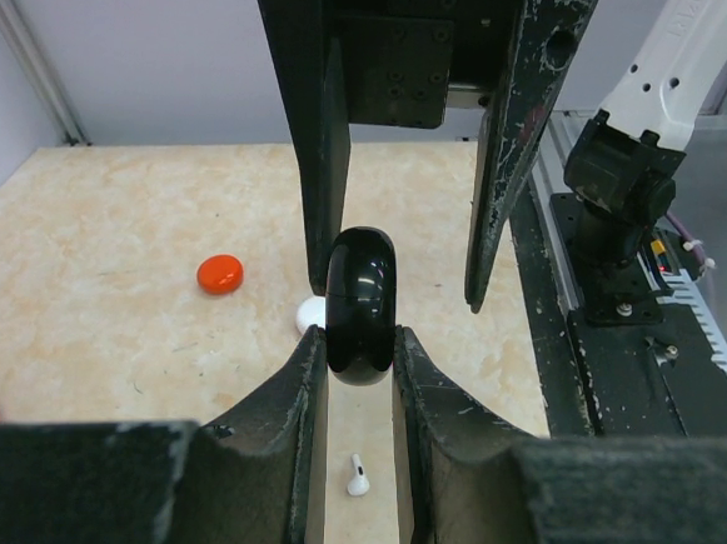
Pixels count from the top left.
[INFO] the surface at x=404, y=279 depth (from camera) (centimeters): 51.9
[INFO] measured distance the surface at x=115, y=458 to the surface at x=636, y=300 (centimeters): 51.3
[INFO] distance from camera to the surface at x=636, y=300 (centimeters): 46.5
